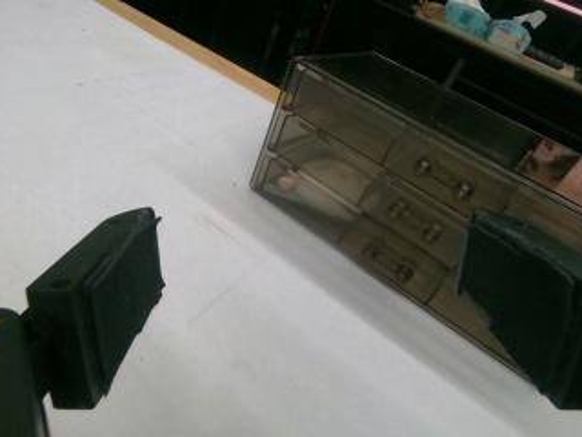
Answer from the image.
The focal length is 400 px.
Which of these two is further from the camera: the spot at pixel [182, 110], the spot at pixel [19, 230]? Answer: The spot at pixel [182, 110] lies farther out.
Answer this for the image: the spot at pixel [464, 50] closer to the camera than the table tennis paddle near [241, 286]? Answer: This photo doesn't show any table tennis paddle.
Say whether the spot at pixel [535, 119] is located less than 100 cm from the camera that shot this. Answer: No
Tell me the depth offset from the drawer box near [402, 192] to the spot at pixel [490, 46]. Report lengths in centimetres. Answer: The spot at pixel [490, 46] is farther by 81.1 cm.
